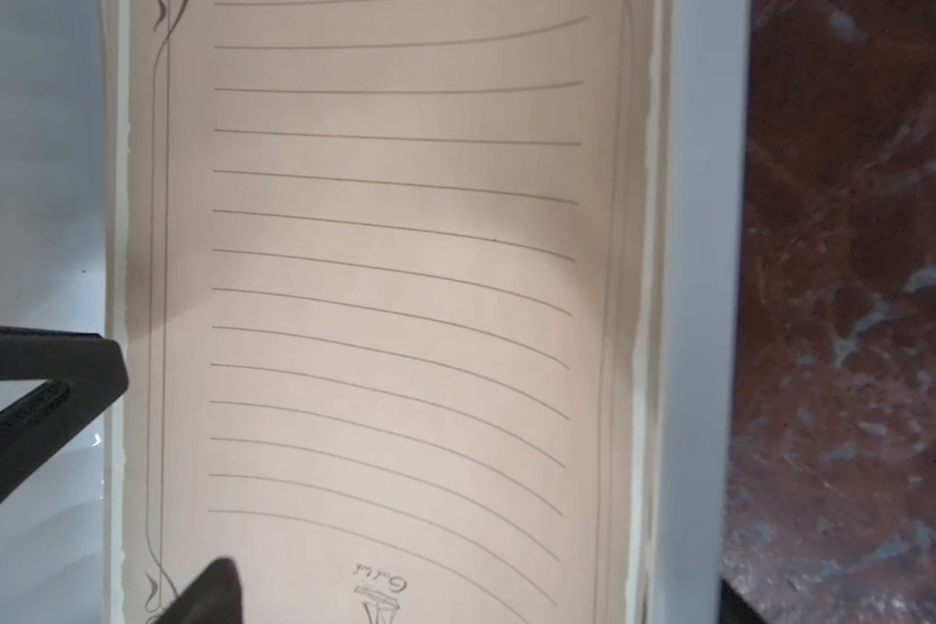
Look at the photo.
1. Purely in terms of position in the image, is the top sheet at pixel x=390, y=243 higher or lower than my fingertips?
Higher.
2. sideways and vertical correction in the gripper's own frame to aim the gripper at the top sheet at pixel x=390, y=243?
Left: 19 millimetres; up: 21 millimetres.
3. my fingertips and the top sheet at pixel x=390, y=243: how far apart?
Approximately 88 millimetres.
